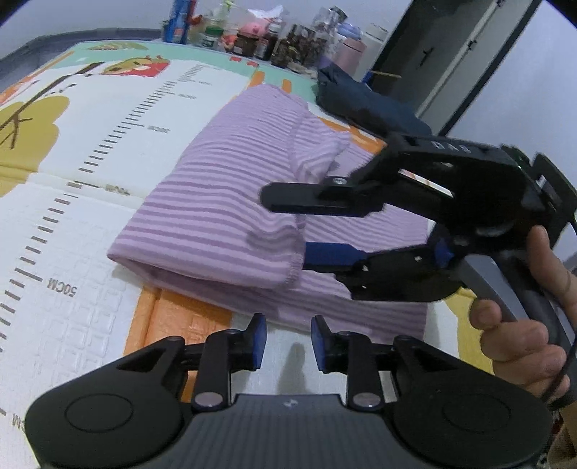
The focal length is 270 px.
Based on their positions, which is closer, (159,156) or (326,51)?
(159,156)

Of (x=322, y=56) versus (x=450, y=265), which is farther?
(x=322, y=56)

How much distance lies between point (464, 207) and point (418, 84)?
2.379 meters

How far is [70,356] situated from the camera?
123mm

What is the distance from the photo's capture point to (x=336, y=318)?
20.2 centimetres

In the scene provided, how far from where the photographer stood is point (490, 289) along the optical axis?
118mm

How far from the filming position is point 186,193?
0.614 feet

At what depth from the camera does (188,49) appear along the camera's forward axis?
1.696 ft

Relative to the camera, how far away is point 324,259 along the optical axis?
17.7cm

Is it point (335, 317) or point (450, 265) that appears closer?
point (450, 265)

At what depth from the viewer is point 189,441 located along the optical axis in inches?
1.68

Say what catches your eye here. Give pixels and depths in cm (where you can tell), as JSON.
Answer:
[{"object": "dark blue garment", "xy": [364, 101], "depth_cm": 49.2}, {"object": "dark door", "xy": [451, 54], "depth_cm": 137.9}, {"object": "lilac striped garment", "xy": [231, 206]}, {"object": "printed play mat", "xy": [90, 152], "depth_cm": 21.8}]

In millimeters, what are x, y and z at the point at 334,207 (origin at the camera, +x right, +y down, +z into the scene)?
(24, -25, 137)

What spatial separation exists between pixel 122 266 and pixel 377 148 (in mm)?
485

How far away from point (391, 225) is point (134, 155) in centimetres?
28.7

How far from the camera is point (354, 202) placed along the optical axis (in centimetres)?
13.3

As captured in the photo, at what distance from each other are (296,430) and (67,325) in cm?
17.3

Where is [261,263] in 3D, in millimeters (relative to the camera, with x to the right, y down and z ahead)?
(-17, 5, 166)
